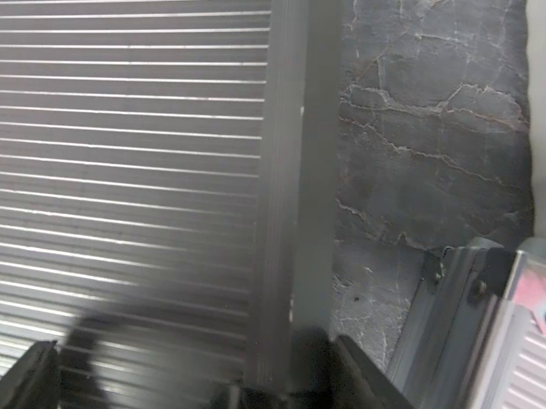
Q: i need the depth for the spot at (509, 165)
A: 20.3 cm
B: 10.5 cm
A: A: 20.3 cm
Q: Estimate the camera's range to the spot at (252, 178).
A: 1.1 cm
B: 4.5 cm
C: 2.2 cm
D: 9.1 cm
A: D: 9.1 cm
Q: Measure the spot at (59, 341) to the spot at (108, 334), straight line.
A: 1.4 cm
Q: Which is further off, the spot at (357, 108) or the spot at (59, 341)?
A: the spot at (357, 108)
B: the spot at (59, 341)
A: A: the spot at (357, 108)
Q: Say the depth of the spot at (90, 68).
A: 9.5 cm
B: 4.8 cm
A: A: 9.5 cm
Q: Give me the depth of the spot at (108, 334).
A: 9.0 cm
B: 4.5 cm
A: A: 9.0 cm
Q: How far away does the spot at (348, 99) sit from the point where this was shot?
A: 73.8 cm
B: 20.2 cm
C: 38.6 cm
A: B: 20.2 cm
Q: dist the spot at (357, 108) to the spot at (509, 165)?
A: 7.1 cm
B: 13.9 cm
A: A: 7.1 cm
